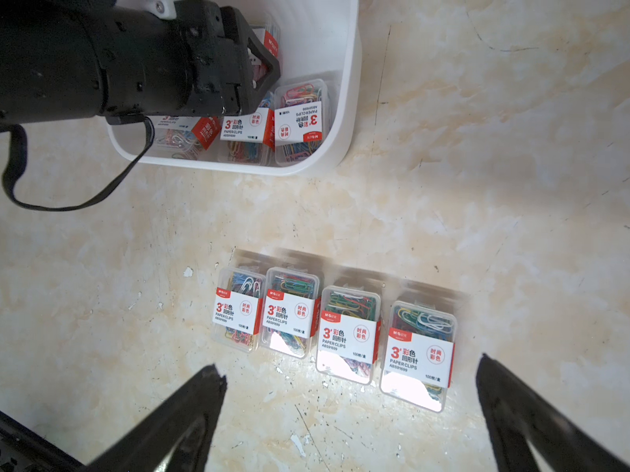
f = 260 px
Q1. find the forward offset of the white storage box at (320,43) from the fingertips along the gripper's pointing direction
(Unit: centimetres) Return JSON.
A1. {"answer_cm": 26}

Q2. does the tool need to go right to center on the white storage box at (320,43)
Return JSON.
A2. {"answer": false}

